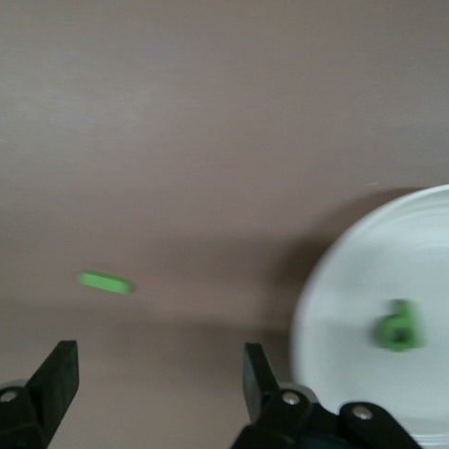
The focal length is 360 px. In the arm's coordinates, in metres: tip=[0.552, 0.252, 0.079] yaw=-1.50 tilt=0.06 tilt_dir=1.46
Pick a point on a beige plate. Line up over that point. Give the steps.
Beige plate: at (446, 263)
Spot straight below the gripper: (176, 300)
Error right in the picture ≈ 0.174 m
Error up in the picture ≈ 0.026 m
Picture right, in the arm's axes = (cos(yaw), sin(yaw)) = (cos(-1.50), sin(-1.50)) = (0.071, -0.997)
Picture up, in the arm's axes = (-sin(yaw), cos(yaw)) = (0.997, 0.071)
Move = error right × picture right + error up × picture up = 0.174 × (0.071, -0.997) + 0.026 × (0.997, 0.071) = (0.038, -0.172) m
Goal = tip + move = (0.552, 0.252) + (0.038, -0.172) = (0.590, 0.080) m
Distance to move = √(0.038² + (-0.172)²) = 0.176 m
Already lined up (within 0.02 m)? 0.176 ≥ 0.02, so no
